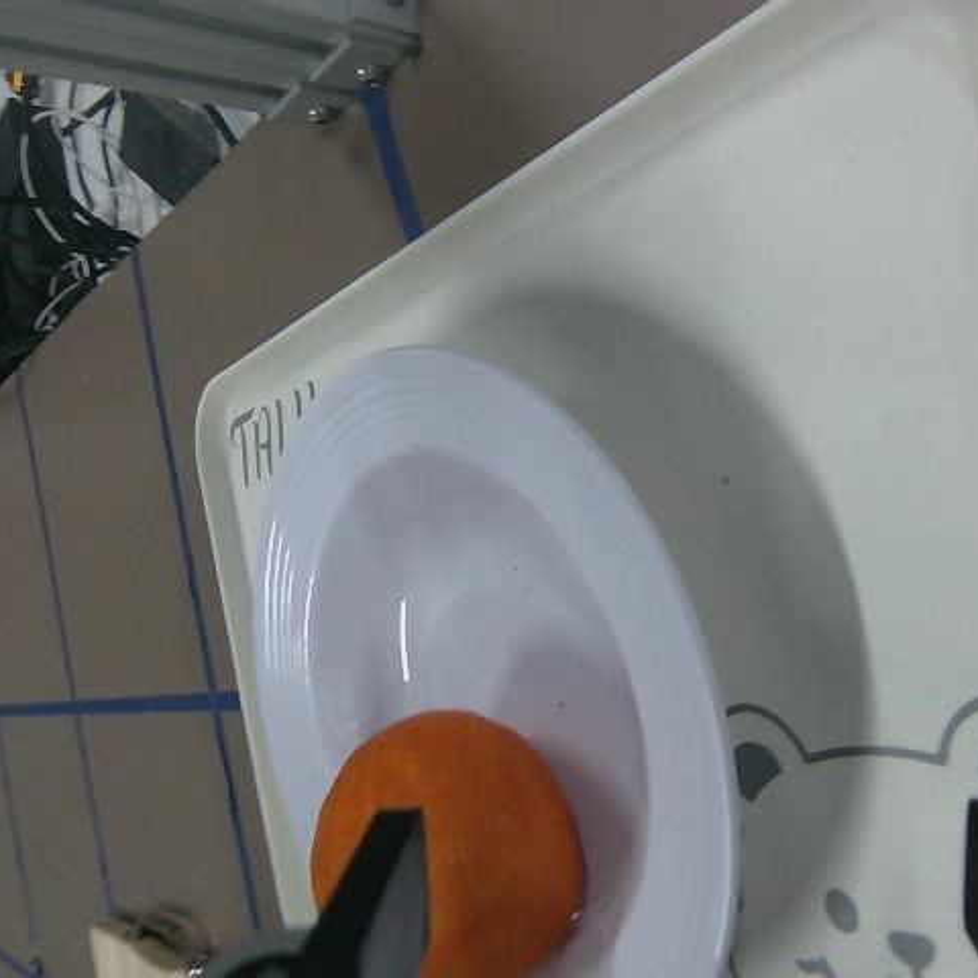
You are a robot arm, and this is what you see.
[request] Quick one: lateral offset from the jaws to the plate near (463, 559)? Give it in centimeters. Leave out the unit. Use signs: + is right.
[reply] -6.5
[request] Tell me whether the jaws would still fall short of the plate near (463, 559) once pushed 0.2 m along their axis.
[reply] no
